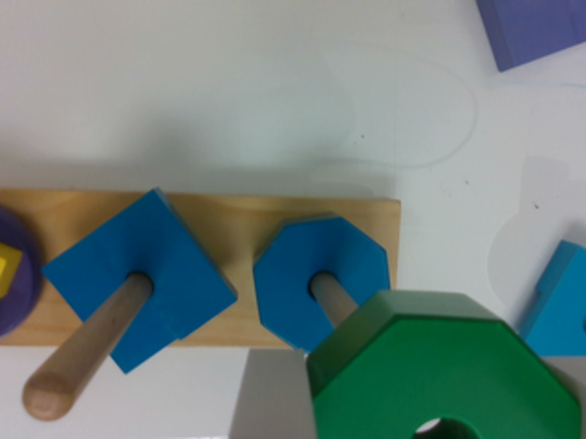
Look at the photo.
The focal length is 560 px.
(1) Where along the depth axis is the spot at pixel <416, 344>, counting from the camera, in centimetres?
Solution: It's roughly 10.3 centimetres from the lens.
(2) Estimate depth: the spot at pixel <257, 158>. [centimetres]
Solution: About 32.8 centimetres.
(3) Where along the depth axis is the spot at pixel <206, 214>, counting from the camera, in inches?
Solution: It's 12.3 inches away.
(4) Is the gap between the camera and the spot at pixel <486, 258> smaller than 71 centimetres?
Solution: Yep
